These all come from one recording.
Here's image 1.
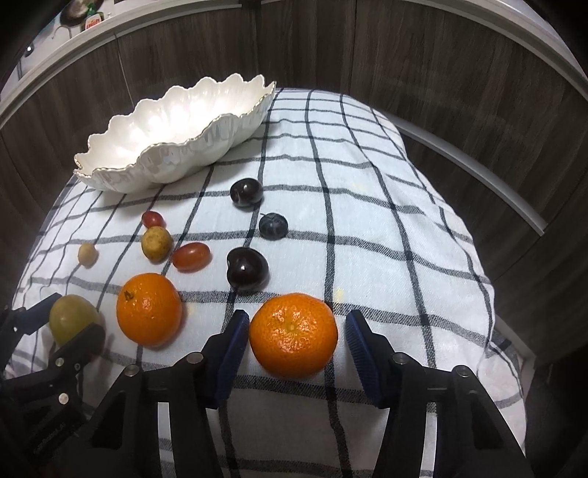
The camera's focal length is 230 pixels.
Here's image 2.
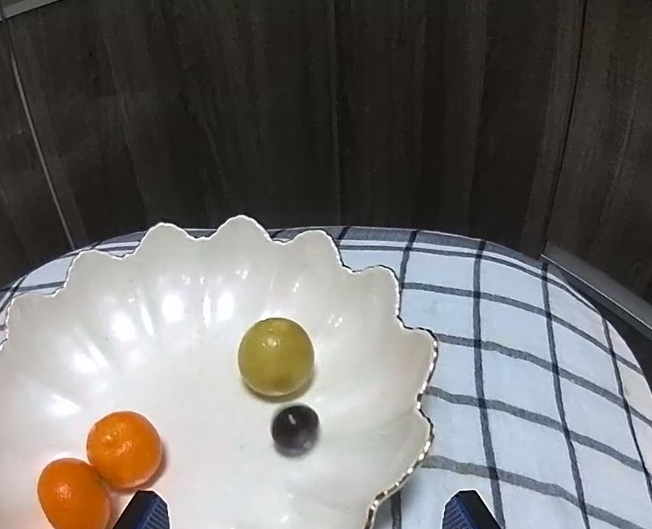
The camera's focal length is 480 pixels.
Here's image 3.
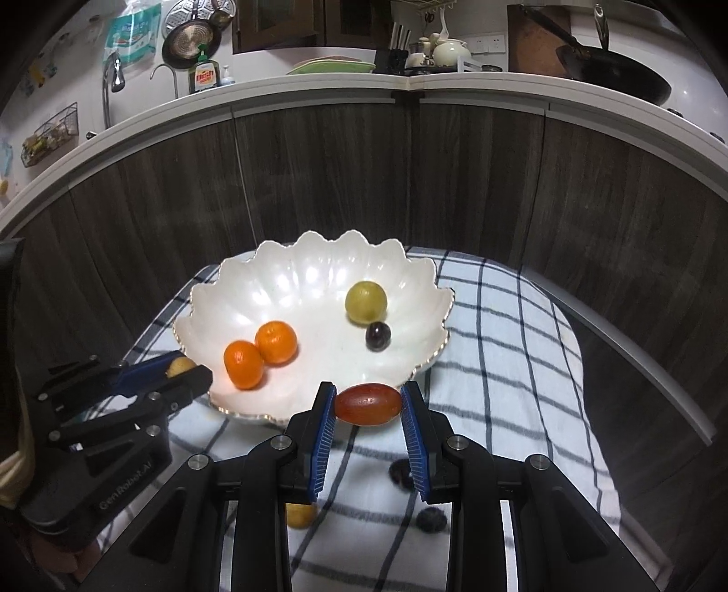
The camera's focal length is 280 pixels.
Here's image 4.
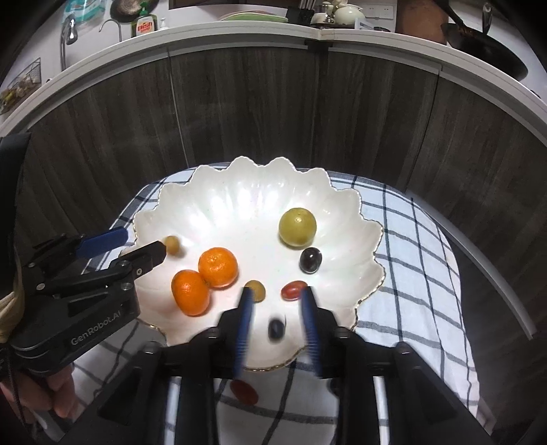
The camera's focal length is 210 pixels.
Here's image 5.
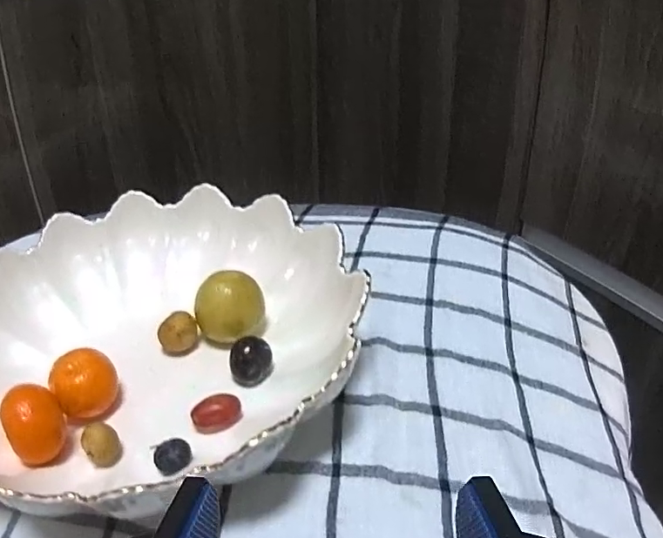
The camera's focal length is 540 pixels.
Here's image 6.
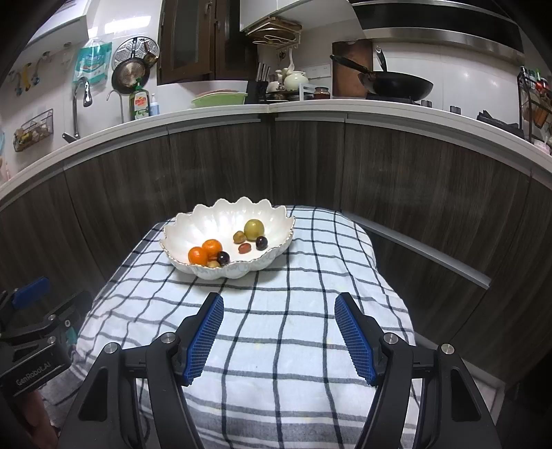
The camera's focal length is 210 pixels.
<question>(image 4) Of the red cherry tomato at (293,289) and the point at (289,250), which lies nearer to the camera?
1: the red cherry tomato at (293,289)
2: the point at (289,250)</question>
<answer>1: the red cherry tomato at (293,289)</answer>
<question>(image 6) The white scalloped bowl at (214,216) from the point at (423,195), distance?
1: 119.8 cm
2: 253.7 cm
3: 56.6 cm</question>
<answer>3: 56.6 cm</answer>
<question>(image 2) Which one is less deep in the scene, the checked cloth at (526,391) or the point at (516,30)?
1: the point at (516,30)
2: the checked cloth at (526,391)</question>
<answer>2: the checked cloth at (526,391)</answer>
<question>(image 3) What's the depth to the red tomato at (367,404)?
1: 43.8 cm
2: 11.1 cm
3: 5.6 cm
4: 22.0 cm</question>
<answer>2: 11.1 cm</answer>
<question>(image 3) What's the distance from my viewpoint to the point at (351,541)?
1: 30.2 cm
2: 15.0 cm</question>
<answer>2: 15.0 cm</answer>
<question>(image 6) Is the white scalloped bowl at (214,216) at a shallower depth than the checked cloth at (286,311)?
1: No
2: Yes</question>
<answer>1: No</answer>
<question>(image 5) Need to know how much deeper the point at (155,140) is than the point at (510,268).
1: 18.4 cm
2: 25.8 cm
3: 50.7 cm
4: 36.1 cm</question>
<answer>2: 25.8 cm</answer>
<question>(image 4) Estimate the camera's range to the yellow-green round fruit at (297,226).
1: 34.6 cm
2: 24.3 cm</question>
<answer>2: 24.3 cm</answer>
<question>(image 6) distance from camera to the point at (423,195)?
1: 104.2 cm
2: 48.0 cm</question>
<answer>2: 48.0 cm</answer>
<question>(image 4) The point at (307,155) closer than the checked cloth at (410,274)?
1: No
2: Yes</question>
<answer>1: No</answer>
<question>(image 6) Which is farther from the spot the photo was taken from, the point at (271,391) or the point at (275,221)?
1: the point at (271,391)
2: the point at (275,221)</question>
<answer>2: the point at (275,221)</answer>
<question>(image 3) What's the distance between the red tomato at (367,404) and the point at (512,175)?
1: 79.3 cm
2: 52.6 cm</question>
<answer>2: 52.6 cm</answer>
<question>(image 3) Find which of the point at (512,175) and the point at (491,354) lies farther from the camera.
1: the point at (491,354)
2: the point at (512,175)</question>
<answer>2: the point at (512,175)</answer>
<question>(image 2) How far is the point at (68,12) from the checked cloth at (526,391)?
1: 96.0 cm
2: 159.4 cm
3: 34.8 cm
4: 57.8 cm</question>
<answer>4: 57.8 cm</answer>
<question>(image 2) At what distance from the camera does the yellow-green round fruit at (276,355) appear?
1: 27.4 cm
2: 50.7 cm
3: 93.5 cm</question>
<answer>1: 27.4 cm</answer>
